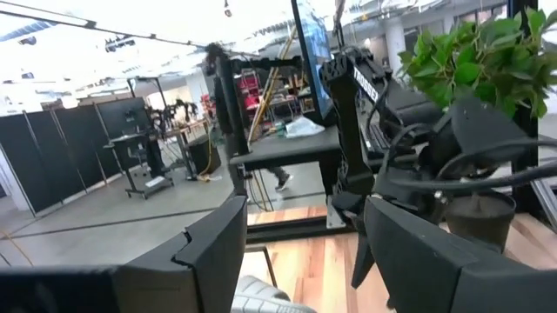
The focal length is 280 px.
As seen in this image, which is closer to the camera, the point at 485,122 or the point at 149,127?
the point at 485,122

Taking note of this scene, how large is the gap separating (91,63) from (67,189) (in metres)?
2.127

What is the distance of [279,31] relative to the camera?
14.574 ft

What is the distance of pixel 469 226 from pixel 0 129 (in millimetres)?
5678

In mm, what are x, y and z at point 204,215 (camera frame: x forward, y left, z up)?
(3170, 865, -630)

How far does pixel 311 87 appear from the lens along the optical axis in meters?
0.975

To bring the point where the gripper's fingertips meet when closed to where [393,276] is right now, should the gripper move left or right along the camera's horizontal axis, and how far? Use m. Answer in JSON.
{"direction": "right", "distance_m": 0.024}

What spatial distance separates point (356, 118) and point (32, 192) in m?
5.510

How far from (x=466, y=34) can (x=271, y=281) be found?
582 mm

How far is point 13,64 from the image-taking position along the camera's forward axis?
4.125 metres

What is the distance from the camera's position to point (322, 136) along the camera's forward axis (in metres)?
1.141

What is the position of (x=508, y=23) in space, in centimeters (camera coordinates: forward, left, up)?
(41.9, -34.2, 20.5)

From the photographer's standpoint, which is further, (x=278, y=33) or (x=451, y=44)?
(x=278, y=33)

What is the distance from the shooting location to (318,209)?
82.9 centimetres

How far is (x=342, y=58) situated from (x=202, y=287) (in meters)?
0.517

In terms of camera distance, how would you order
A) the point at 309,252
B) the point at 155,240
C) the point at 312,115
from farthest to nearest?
the point at 155,240 > the point at 312,115 > the point at 309,252

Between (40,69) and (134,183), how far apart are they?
2221 millimetres

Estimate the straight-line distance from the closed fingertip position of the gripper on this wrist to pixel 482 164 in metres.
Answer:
0.254

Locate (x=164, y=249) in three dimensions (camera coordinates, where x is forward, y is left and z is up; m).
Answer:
(0.064, 0.027, -0.021)

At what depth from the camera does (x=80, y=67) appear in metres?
4.482

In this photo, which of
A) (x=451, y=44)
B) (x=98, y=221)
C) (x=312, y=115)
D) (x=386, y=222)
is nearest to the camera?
(x=386, y=222)

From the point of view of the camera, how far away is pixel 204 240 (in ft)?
0.227

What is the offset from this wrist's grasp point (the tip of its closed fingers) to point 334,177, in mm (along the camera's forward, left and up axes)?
(911, -184, -48)

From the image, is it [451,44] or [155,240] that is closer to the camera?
[451,44]

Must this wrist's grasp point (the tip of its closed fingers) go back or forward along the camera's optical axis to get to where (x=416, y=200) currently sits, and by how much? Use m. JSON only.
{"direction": "forward", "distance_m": 0.184}

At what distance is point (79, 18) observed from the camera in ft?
10.254

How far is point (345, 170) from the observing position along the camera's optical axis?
2.142ft
